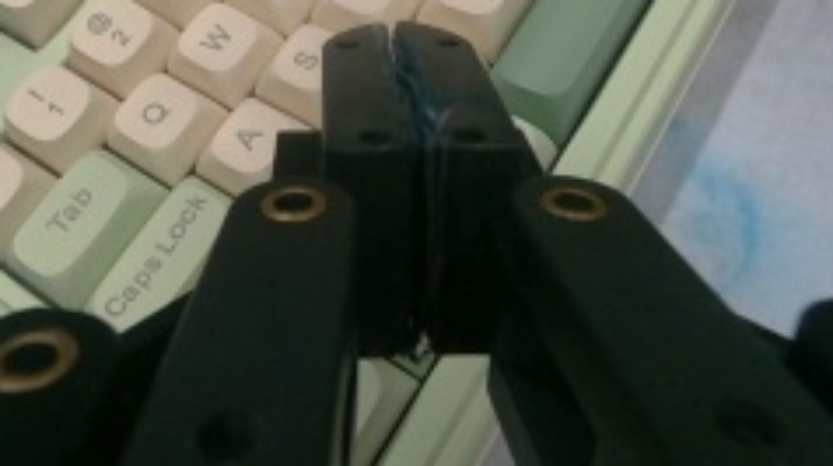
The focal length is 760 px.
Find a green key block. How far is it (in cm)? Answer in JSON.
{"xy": [85, 222], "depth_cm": 13.3}
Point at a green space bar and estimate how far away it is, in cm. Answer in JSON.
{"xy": [565, 47], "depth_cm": 13.6}
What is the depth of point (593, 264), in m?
0.069
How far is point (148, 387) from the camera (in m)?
0.069
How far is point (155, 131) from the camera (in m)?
0.139
